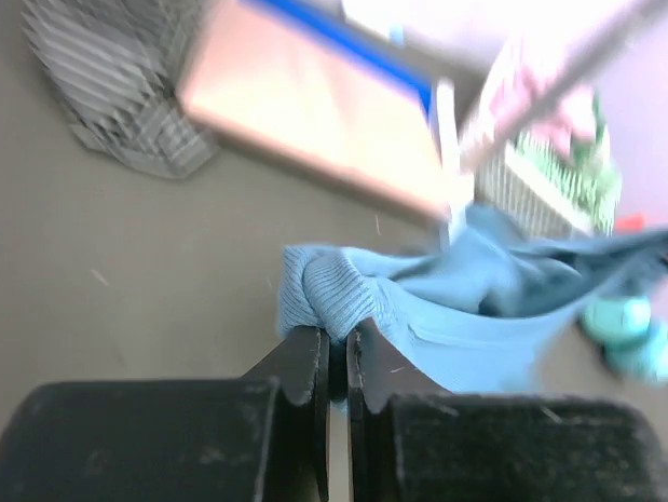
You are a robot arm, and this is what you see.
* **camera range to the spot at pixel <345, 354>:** 9.6 centimeters
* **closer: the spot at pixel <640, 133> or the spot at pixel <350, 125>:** The spot at pixel <350, 125>
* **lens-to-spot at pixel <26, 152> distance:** 32.0 centimeters
